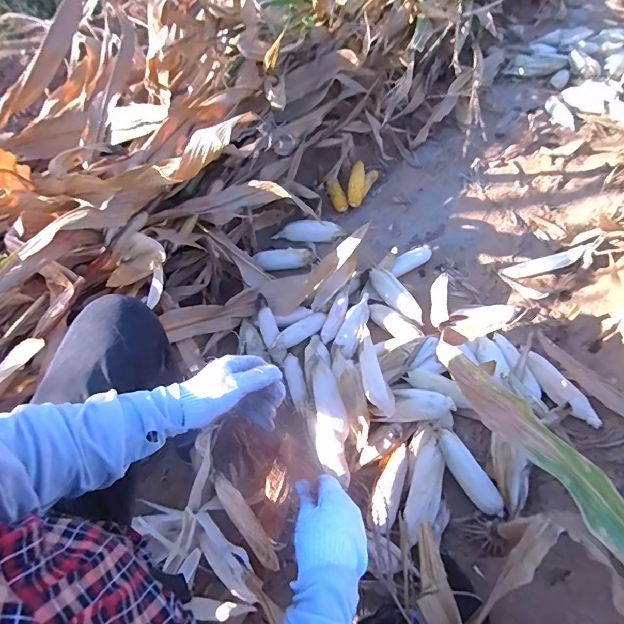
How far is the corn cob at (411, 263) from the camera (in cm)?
126.5
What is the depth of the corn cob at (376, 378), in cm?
90.7
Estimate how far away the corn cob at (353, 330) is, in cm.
111.5
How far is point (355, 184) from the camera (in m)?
1.41
